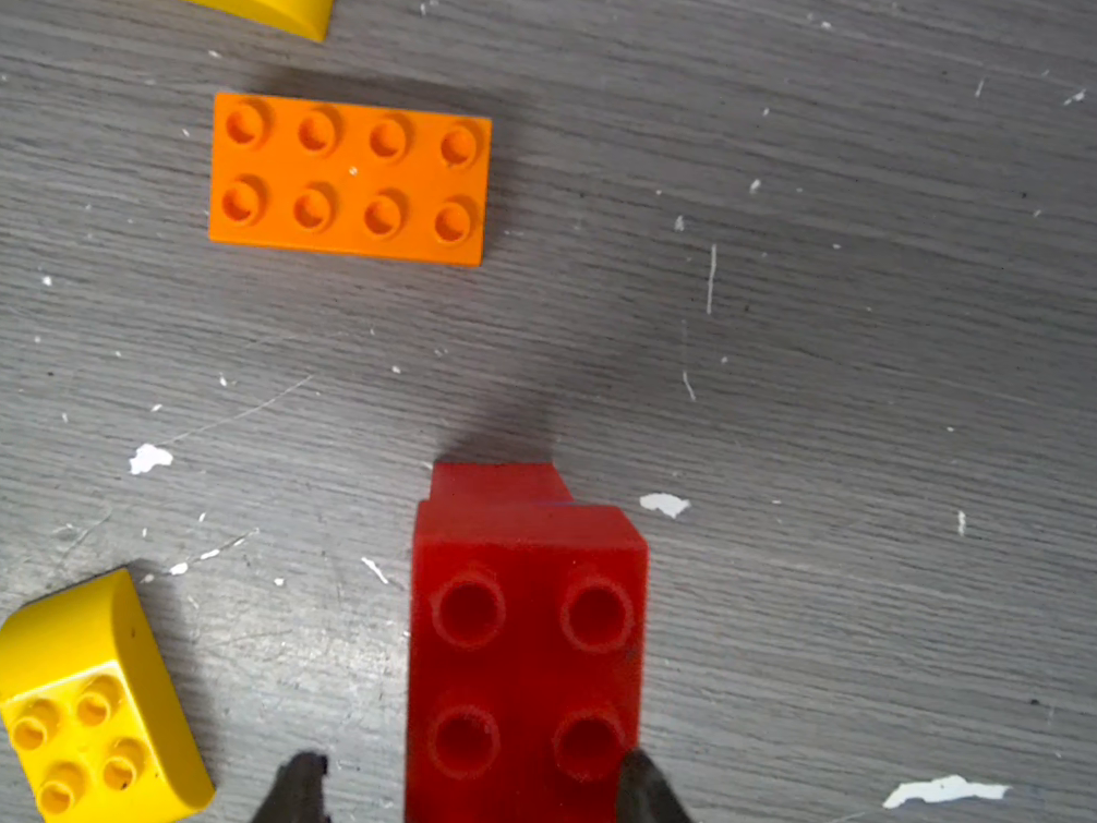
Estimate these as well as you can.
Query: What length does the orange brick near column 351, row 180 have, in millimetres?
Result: 61 millimetres.
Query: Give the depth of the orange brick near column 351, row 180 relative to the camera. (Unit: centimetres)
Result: Its depth is about 16.4 centimetres.
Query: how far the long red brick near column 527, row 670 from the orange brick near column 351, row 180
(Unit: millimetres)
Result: Just about 109 millimetres.
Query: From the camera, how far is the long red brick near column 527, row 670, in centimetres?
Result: Close to 9.1 centimetres.
